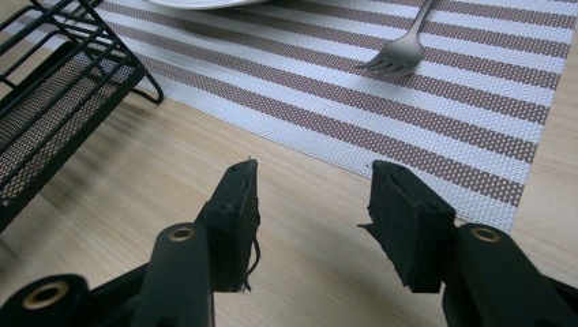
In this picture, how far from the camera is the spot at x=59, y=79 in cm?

Approx. 22.8 centimeters

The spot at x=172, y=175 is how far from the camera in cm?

Approx. 16.7 centimeters

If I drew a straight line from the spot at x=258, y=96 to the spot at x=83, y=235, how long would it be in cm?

Approx. 12.5 centimeters

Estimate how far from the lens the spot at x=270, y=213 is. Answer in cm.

Approx. 14.3 centimeters

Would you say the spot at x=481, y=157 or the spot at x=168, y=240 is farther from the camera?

The spot at x=481, y=157

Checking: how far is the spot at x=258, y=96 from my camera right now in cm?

Approx. 18.2 centimeters

